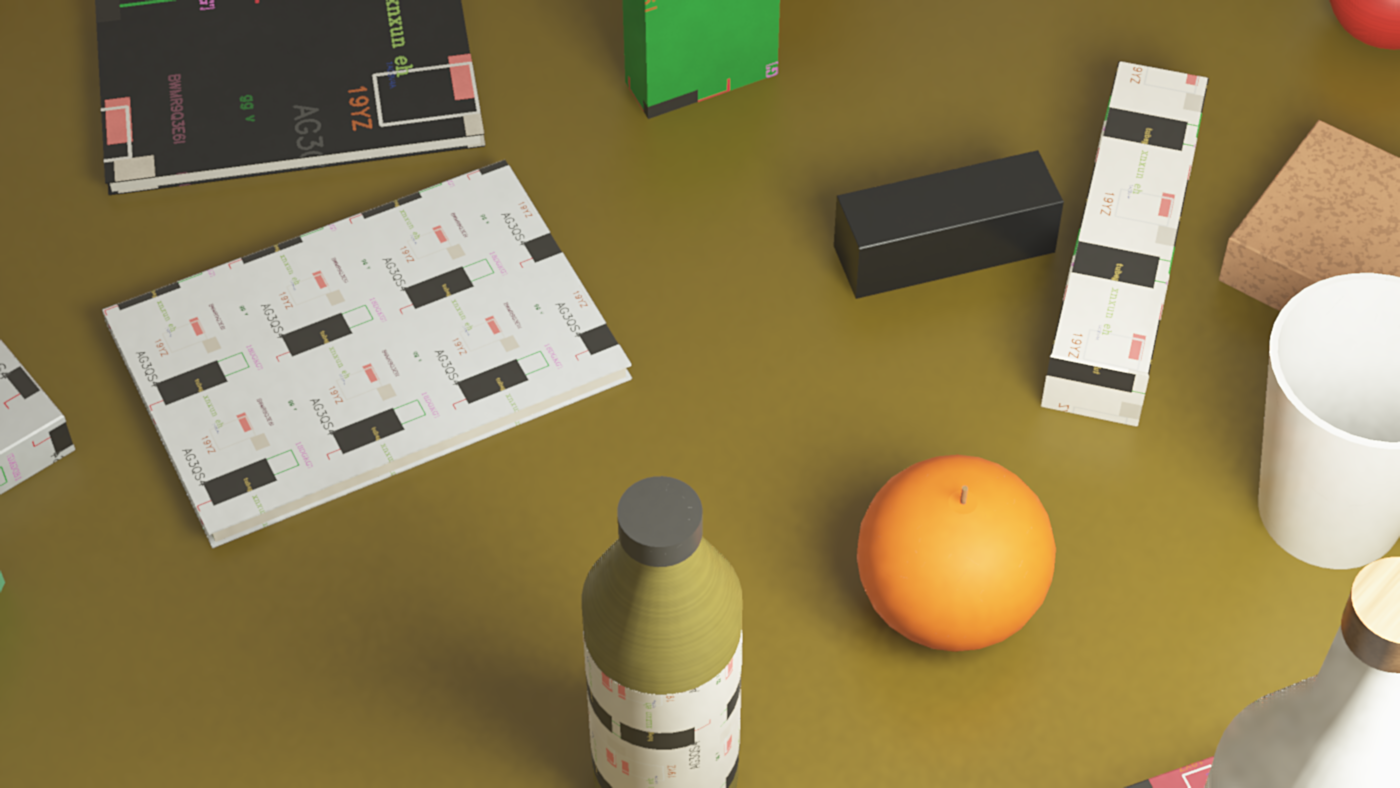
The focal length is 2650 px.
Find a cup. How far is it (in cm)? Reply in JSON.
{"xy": [1356, 392], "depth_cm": 114.7}
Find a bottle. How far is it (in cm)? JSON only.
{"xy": [663, 647], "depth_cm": 95.6}
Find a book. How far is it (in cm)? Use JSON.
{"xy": [363, 350], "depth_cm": 120.0}
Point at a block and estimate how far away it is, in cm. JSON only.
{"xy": [947, 224], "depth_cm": 121.0}
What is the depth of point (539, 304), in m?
1.216
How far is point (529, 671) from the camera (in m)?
1.114
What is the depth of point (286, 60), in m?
1.309
